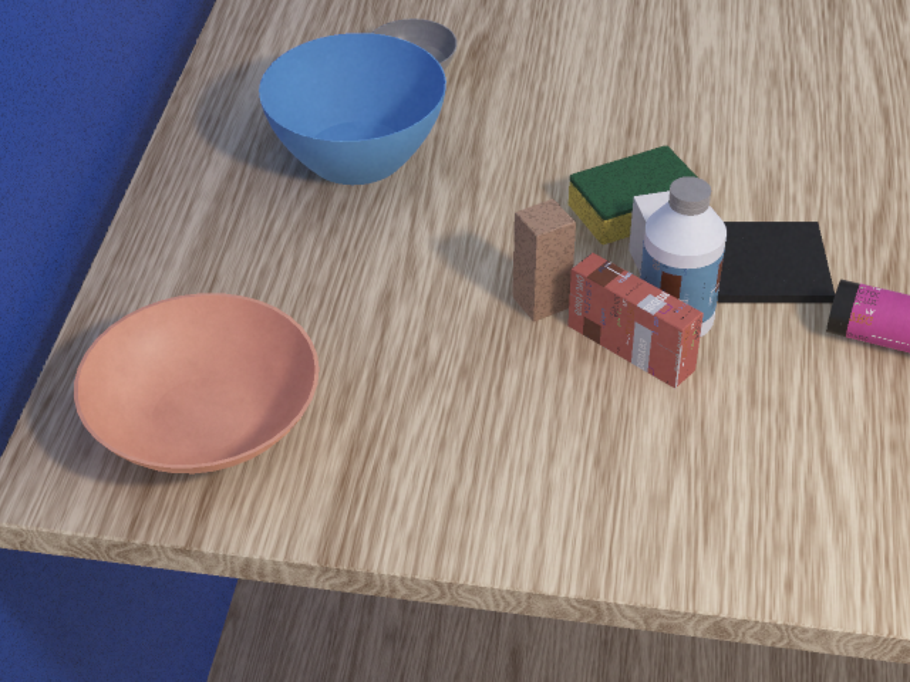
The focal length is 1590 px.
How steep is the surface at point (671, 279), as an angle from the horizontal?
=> Approx. 90 deg
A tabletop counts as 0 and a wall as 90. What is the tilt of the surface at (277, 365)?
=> Approx. 41 deg
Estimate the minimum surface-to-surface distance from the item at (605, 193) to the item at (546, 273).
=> Approx. 6.5 centimetres
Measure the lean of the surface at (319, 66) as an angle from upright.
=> Approx. 21 deg
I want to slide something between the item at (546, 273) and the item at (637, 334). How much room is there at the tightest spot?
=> Approx. 1.2 centimetres
